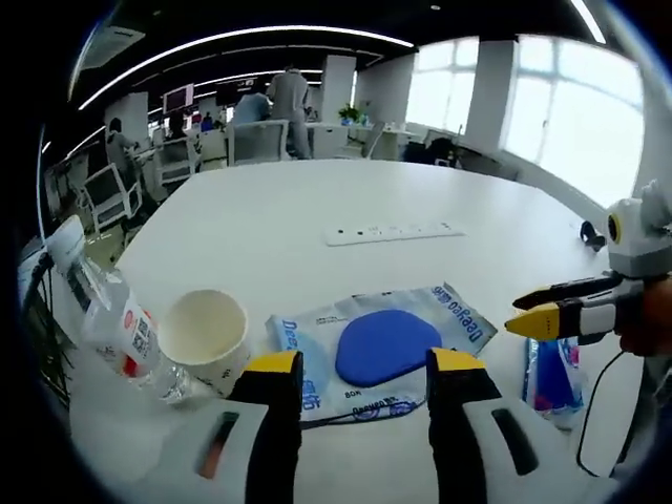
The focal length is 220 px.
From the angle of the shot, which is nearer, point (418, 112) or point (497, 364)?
point (497, 364)

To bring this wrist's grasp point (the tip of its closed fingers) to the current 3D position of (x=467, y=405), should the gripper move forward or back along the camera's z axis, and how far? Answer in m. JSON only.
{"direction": "back", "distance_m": 0.066}

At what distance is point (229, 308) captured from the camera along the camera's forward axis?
140mm

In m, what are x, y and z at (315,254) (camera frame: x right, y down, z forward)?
(-0.062, -0.007, 0.325)

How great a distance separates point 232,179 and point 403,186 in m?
0.536

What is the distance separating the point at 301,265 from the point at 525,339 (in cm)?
33.0

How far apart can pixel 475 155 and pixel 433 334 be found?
102.19 inches

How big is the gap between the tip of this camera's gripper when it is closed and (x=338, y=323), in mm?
96

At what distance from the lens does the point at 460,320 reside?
225 mm

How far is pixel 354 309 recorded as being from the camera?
0.772 ft

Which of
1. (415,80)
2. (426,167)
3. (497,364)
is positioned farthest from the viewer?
(415,80)

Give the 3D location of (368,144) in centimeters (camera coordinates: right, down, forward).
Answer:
(9.7, -107.4, 189.0)

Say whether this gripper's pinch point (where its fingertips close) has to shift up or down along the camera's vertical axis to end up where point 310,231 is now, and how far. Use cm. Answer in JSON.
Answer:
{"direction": "up", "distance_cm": 9.8}

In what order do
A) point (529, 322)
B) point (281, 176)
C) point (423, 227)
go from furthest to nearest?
point (281, 176), point (423, 227), point (529, 322)

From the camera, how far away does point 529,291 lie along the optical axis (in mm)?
303

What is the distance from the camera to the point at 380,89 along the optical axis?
13.753 ft

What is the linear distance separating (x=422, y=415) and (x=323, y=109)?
576.2 cm

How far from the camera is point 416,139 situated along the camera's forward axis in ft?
9.403

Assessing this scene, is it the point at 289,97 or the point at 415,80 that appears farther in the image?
the point at 415,80

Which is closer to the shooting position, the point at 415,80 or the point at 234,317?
the point at 234,317

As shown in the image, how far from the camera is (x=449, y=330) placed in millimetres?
223

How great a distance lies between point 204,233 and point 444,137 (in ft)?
9.177

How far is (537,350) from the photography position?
19.8cm

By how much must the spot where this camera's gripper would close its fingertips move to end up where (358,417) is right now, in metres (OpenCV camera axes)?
(0.003, 0.077, 0.023)

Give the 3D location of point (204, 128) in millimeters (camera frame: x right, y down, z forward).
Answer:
(-3290, -2800, 3300)

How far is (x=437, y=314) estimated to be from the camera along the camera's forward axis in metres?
0.241

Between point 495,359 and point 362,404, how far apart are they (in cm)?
16.2
